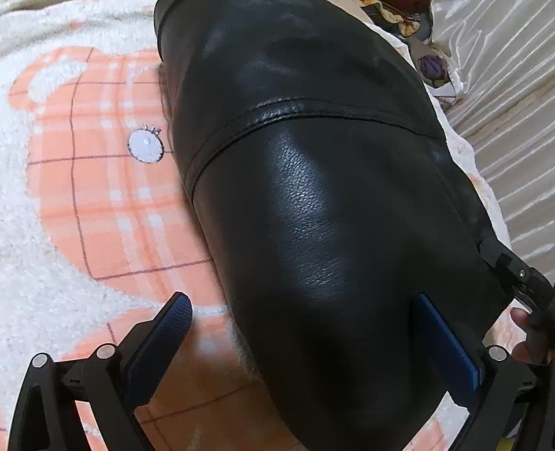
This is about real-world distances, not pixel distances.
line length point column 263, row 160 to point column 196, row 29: 9.1 cm
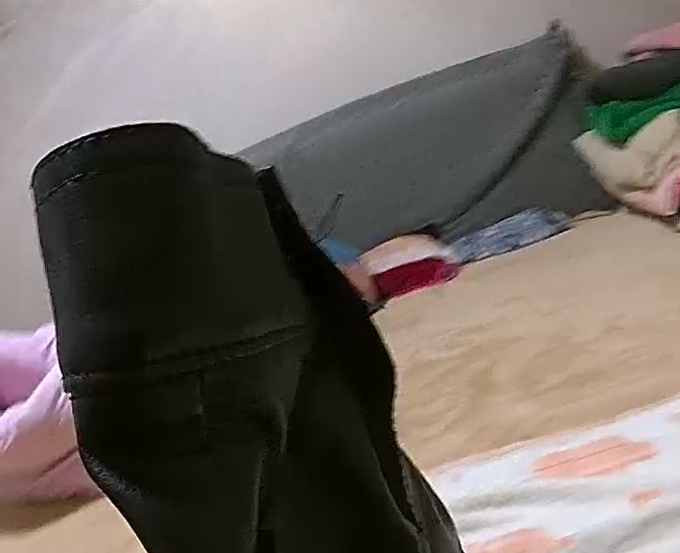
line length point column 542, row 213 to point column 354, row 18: 100.4 cm
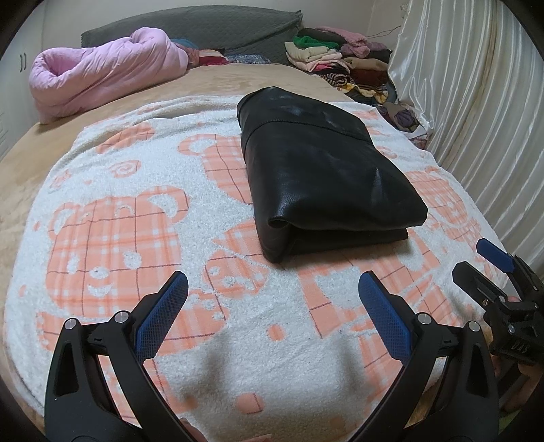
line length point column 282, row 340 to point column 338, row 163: 17.6 cm
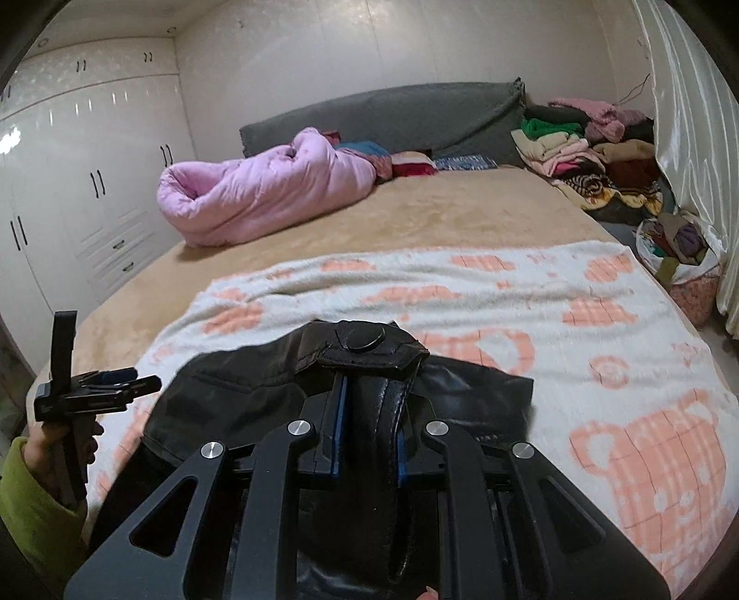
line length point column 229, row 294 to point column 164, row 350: 20.6 cm
